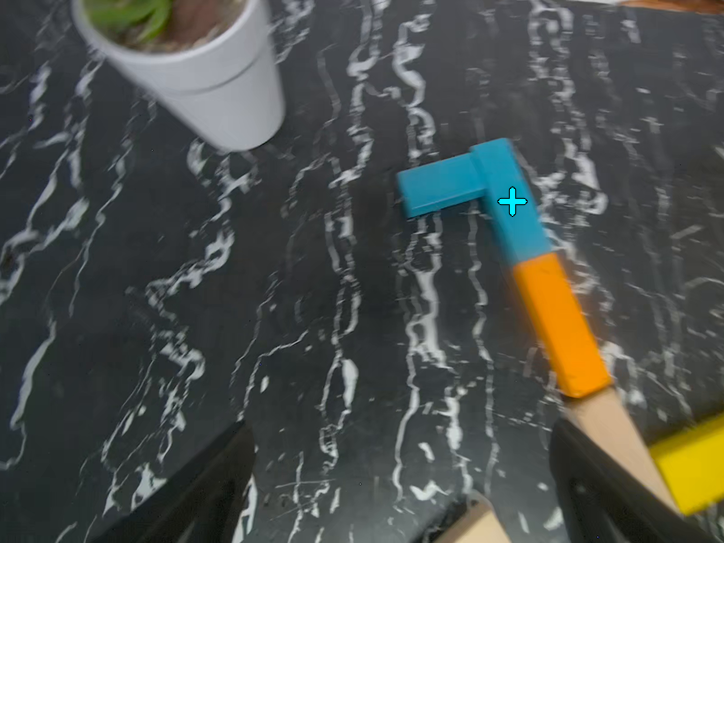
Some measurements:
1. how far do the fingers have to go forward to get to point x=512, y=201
6 inches
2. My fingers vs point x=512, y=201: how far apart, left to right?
Right 3 inches
